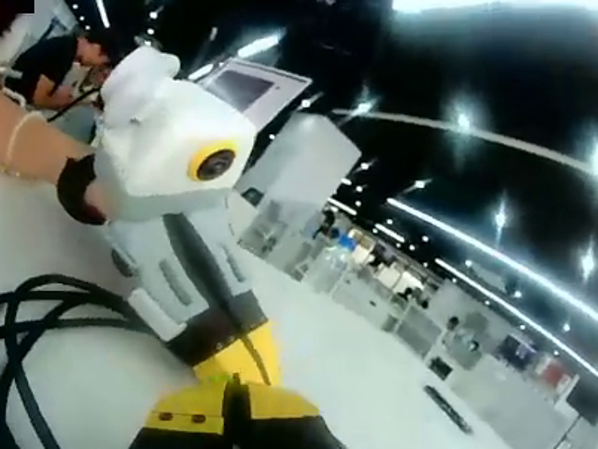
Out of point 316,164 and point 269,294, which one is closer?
point 269,294

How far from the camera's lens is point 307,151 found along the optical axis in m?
4.755

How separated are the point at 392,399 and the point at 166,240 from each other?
1.218 feet

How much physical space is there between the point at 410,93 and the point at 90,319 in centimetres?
377.5

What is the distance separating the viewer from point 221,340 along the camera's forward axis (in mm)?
150

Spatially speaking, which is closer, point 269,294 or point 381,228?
point 269,294

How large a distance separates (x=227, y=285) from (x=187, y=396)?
0.304 feet

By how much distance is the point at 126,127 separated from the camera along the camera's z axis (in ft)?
0.442

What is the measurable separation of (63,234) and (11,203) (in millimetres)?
49

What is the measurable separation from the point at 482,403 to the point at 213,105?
111.6cm

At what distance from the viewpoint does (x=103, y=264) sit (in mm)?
195

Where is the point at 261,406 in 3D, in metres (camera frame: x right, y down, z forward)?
(-0.010, 0.059, 0.090)

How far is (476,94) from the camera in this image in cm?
254.7

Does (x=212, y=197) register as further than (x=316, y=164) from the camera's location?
No

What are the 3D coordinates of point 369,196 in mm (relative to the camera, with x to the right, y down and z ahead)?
(1207, -481, 5310)

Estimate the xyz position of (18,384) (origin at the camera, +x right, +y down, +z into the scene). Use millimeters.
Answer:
(-97, 58, 68)

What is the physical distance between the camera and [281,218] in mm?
4511

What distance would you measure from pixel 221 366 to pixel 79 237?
0.155m

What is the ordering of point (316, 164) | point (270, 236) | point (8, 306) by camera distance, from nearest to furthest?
1. point (8, 306)
2. point (270, 236)
3. point (316, 164)

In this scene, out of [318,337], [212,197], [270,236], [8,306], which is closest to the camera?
[8,306]

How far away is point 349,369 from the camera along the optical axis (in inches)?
14.91

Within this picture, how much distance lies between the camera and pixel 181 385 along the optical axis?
146 millimetres

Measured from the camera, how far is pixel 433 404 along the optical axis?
483 millimetres
